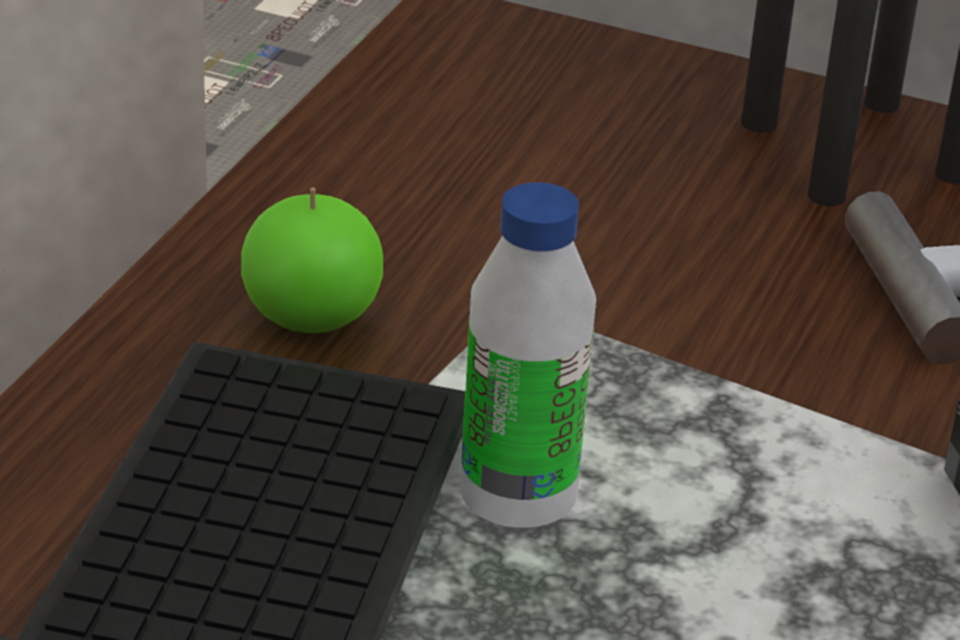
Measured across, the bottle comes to 4.9 centimetres.
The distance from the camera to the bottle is 90.2 centimetres.
